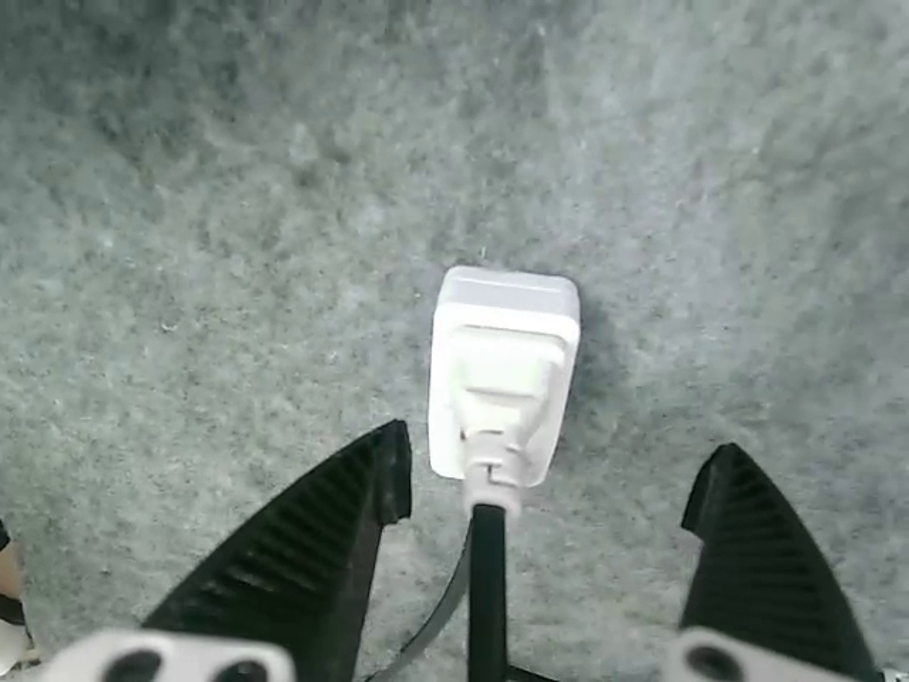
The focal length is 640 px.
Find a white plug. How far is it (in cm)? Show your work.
Pixel: (506, 327)
Edge pixels: (431, 382), (567, 397)
Apparent size = sqrt((567 - 431)^2 + (397 - 382)^2) = 137 px
Real size ≈ 2.9 cm
Depth = focal length * real size / apparent size = 640 * 2.9 / 137 = 13.5 cm
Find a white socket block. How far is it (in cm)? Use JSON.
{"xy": [480, 301], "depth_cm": 13.1}
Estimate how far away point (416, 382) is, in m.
0.16
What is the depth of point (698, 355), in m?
0.15
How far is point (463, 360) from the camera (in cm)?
12.9
